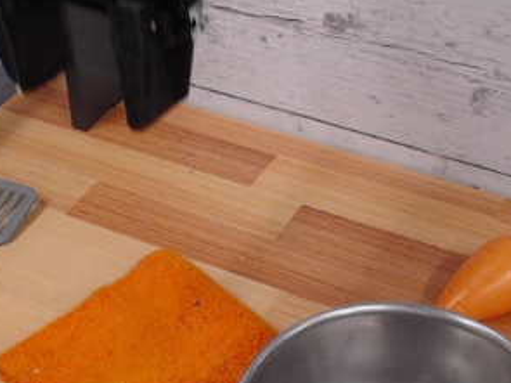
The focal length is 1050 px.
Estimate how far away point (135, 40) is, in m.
0.34
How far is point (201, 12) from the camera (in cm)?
33.9
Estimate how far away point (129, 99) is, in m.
0.36
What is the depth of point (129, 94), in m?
0.36
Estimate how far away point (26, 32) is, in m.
0.38
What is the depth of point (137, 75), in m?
0.35
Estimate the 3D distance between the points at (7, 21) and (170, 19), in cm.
7.2
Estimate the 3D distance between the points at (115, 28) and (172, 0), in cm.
2.1
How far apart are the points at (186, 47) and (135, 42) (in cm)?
2.7
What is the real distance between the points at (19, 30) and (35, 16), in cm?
0.9
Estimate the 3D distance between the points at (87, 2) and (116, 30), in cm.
2.3
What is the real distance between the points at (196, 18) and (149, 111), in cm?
3.8
